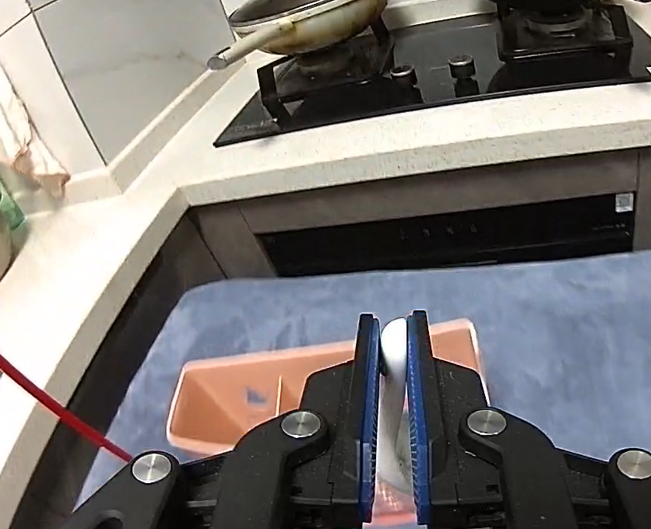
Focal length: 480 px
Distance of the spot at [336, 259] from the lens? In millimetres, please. 790 mm or so.
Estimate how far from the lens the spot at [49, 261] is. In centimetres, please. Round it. 71 cm or so.
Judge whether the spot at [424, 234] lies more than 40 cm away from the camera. Yes.
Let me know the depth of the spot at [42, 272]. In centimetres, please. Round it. Looks like 69 cm.
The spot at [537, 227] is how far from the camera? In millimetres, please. It's roughly 648 mm from the lens.
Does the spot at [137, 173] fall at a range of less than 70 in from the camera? Yes.
